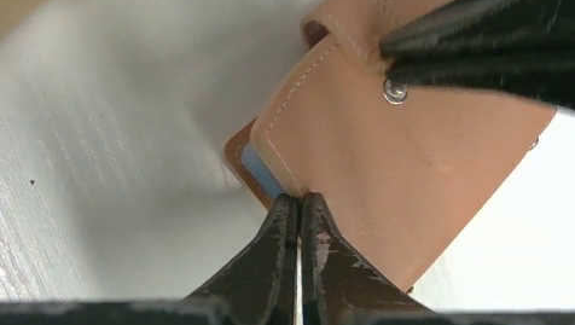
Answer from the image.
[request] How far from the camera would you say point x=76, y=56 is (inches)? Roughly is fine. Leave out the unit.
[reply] 6
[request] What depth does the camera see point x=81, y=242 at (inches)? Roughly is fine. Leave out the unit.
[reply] 6
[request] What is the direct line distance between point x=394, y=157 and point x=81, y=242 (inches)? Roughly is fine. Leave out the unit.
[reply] 4
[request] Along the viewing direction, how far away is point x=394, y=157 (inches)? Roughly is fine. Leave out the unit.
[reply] 6
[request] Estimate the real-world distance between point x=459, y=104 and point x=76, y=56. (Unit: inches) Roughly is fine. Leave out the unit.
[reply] 5
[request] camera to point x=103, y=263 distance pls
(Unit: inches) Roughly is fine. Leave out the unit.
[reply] 6
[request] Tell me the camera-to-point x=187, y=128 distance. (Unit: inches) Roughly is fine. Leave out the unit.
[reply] 6
